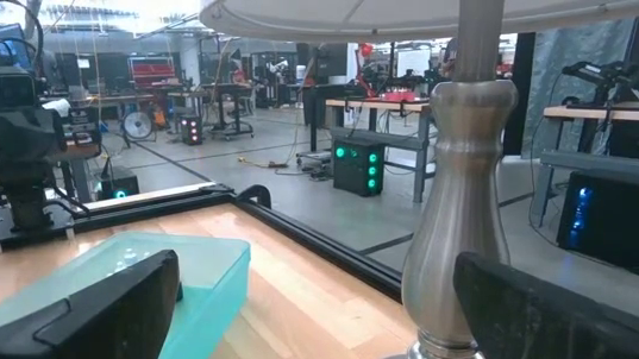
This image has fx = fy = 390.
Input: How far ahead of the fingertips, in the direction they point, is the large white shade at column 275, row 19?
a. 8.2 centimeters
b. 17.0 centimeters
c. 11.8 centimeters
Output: b. 17.0 centimeters
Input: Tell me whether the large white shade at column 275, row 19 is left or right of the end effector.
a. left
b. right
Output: a. left
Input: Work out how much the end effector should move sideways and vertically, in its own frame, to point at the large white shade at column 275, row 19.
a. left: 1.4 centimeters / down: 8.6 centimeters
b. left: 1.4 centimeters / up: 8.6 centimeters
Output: b. left: 1.4 centimeters / up: 8.6 centimeters
